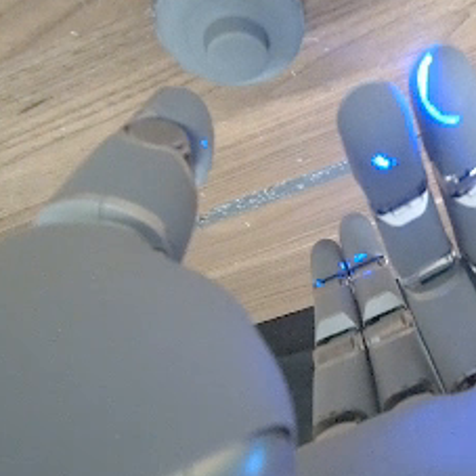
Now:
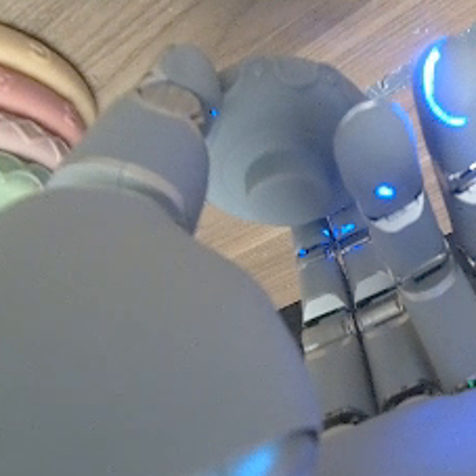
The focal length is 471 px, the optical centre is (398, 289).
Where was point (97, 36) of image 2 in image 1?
out of view
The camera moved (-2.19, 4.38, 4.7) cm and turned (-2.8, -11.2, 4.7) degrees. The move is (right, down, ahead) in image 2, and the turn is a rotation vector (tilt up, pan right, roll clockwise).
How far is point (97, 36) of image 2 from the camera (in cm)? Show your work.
Same point in image 1: out of view, so can't triangulate
Depth ≈ 22.0 cm
